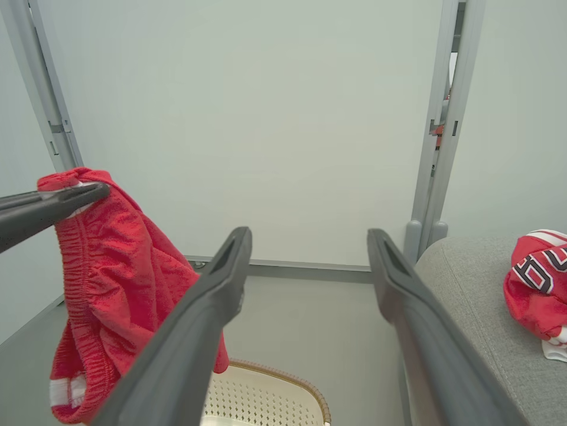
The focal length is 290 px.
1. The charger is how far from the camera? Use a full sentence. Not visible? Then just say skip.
skip
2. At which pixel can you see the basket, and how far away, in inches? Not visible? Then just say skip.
(275, 390), 18.9 in
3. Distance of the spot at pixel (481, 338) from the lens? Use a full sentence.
The spot at pixel (481, 338) is at a depth of 12.2 in.
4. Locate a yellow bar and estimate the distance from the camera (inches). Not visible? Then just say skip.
skip
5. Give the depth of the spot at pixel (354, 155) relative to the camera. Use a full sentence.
In camera coordinates, the spot at pixel (354, 155) has a depth of 28.5 in.
